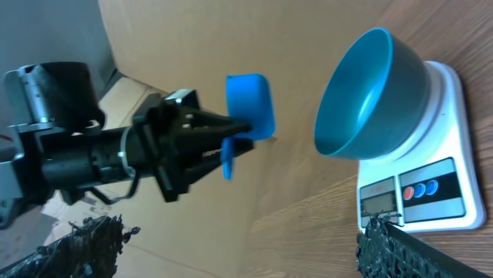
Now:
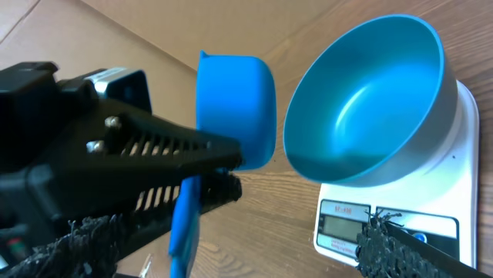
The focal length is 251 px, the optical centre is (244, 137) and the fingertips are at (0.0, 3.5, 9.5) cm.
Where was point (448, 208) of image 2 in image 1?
[444, 151]
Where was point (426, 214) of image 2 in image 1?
[432, 163]
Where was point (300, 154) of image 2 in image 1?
[326, 138]
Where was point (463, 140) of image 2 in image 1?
[447, 101]
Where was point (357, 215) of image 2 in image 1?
[386, 187]
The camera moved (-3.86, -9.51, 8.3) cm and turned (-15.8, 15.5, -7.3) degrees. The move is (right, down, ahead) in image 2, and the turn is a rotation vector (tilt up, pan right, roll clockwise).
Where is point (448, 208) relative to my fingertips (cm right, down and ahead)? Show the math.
Match in image 1: (444, 151)
Lens distortion: small
With the camera's turn undone = (444, 151) rotated by (15.8, -15.5, 7.3) degrees = (353, 102)
Parallax in y = 102 − 208 = -106 px
Pixels from centre = 102 − 137 = -35 px
Depth = (focal length × move down − pixels from centre × move ahead) / parallax = (251 × (-9.51) − (-35) × 8.3) / (-106) = (-2387.01 − (-290.5)) / (-106) = -2096.51 / (-106) = 19.8 cm
Right of the camera ≈ 16.4 cm
Down from the camera ≈ 5.6 cm
Offset = (right, down, depth) − fingertips = (16.4, 5.6, 19.8) − (0.0, 3.5, 9.5) = (16.4, 2.1, 10.3) cm
Between the fingers? no
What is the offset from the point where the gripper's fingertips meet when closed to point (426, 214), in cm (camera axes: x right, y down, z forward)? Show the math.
Match in image 1: (432, 163)
Lens distortion: small
With the camera's turn undone = (432, 163) rotated by (15.8, -15.5, 7.3) degrees = (342, 111)
Parallax in y = 111 − 214 = -103 px
Pixels from centre = 111 − 137 = -26 px
Depth = (focal length × move down − pixels from centre × move ahead) / parallax = (251 × (-9.51) − (-26) × 8.3) / (-103) = (-2387.01 − (-215.8)) / (-103) = -2171.21 / (-103) = 21.1 cm
Right of the camera ≈ 15.5 cm
Down from the camera ≈ 6.5 cm
Offset = (right, down, depth) − fingertips = (15.5, 6.5, 21.1) − (0.0, 3.5, 9.5) = (15.5, 3.0, 11.6) cm
Between the fingers? no
